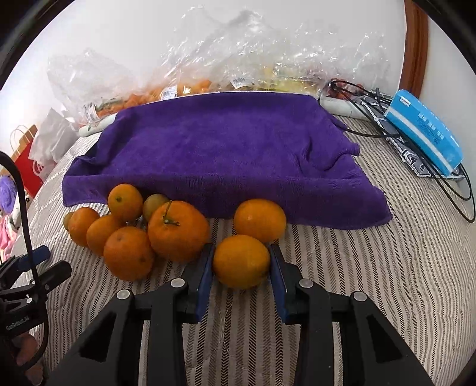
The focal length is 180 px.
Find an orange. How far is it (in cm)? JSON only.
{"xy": [260, 219], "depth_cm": 11.8}
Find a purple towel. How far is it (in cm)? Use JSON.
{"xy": [214, 152], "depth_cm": 20.4}
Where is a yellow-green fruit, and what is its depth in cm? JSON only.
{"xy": [154, 201], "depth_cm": 13.3}
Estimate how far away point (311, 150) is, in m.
0.190
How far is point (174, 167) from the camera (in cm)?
19.2
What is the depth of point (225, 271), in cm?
9.8
